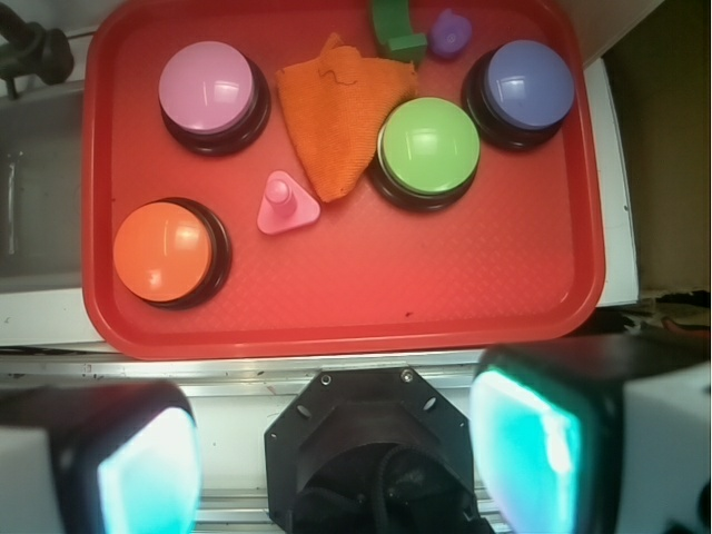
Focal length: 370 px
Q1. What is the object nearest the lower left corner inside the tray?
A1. It is a round push button with an orange top and a dark base.

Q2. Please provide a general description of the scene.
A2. A red tray holds several round buttons with coloured tops, an orange cloth item and a few small plastic or toy-like pieces. Parts of a gripper with two glowing bluish-green pads are visible along the lower edge of the picture.

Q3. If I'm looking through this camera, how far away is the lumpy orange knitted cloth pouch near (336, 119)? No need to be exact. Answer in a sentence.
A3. Its depth is about 252 millimetres.

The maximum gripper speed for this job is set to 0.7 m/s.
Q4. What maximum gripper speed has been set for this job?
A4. 0.7 m/s

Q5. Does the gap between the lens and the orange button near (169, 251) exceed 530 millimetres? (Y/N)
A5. N

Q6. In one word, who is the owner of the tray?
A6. Unknown

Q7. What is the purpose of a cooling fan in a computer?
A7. A cooling fan moves air through the computer to carry heat away from its components.

